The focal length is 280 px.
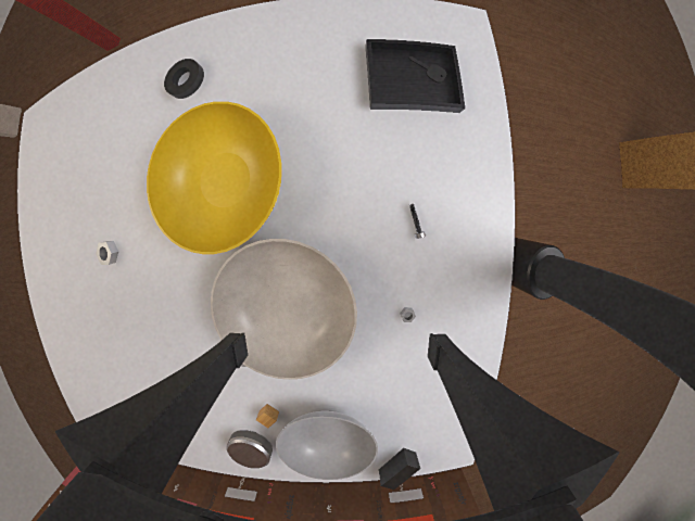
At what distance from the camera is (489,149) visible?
1.180ft

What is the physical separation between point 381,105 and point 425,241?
0.20 metres

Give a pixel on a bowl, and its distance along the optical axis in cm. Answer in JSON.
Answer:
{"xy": [285, 307], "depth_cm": 39.2}

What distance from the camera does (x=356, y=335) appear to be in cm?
40.6

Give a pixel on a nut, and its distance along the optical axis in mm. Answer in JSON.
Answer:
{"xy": [408, 318], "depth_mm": 397}

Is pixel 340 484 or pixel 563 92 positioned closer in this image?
pixel 340 484

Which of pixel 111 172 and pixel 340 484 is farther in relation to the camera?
pixel 340 484

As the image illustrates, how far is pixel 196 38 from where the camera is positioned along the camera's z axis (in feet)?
1.04

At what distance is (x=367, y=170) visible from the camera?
36.5cm

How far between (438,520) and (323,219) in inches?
25.98

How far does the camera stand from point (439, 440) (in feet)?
1.48

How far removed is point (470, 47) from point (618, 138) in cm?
185.5

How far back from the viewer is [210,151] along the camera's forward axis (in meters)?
0.35

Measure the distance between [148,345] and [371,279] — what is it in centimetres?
41.3

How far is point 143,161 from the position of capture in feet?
1.15

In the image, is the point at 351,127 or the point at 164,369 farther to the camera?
the point at 164,369

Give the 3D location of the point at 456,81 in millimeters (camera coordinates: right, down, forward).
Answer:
(154, -252, 325)

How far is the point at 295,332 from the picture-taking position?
0.40 meters

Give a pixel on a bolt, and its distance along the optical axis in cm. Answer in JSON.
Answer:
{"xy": [417, 224], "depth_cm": 36.8}

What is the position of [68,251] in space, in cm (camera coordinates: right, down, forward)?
(-55.9, -1.9, 37.3)

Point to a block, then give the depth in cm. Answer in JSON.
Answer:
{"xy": [267, 416], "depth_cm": 40.3}

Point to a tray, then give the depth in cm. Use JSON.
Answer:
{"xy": [413, 76], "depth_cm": 33.7}
